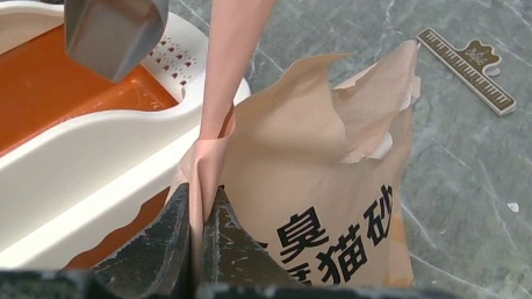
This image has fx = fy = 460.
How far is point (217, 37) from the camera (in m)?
0.11
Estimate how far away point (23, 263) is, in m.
0.31
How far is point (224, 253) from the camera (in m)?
0.09
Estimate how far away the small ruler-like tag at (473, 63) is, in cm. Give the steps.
Real size ≈ 4.9 cm
Edge pixels: (460, 78), (491, 46)
Apparent size = √((491 - 460)² + (78 - 46)²) = 45 px
Depth = focal length × real size / apparent size = 460 × 4.9 / 45 = 50.1 cm
